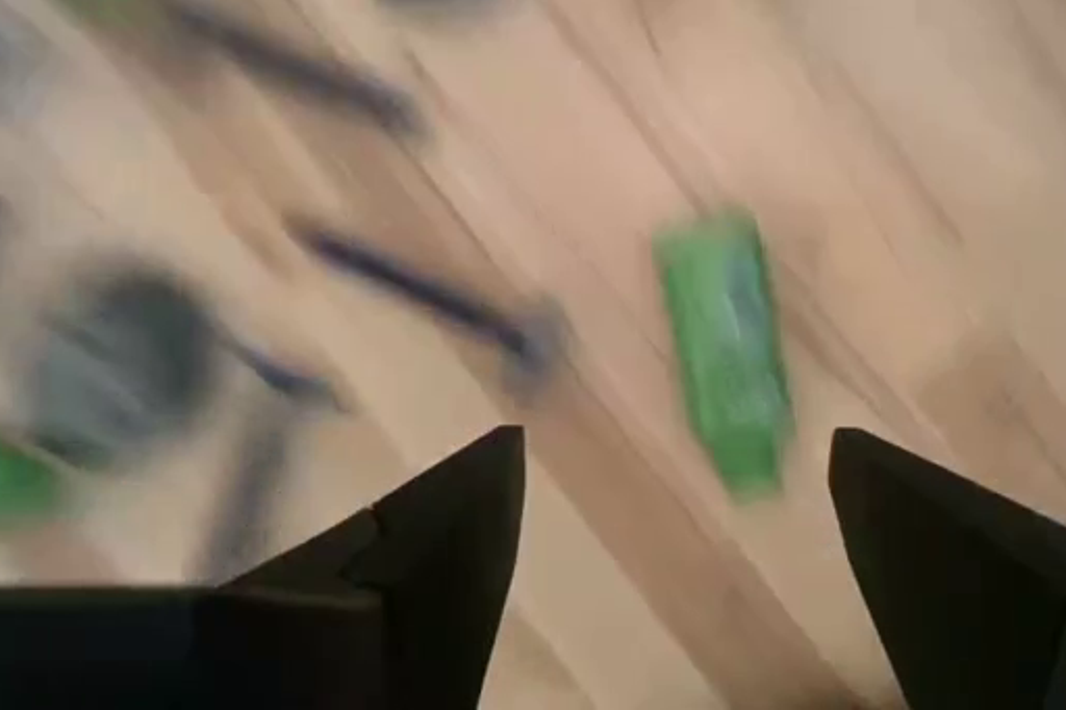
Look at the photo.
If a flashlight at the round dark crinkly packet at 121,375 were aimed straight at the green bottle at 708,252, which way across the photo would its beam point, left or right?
Right.
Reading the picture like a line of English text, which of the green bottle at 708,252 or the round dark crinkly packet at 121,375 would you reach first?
The round dark crinkly packet.
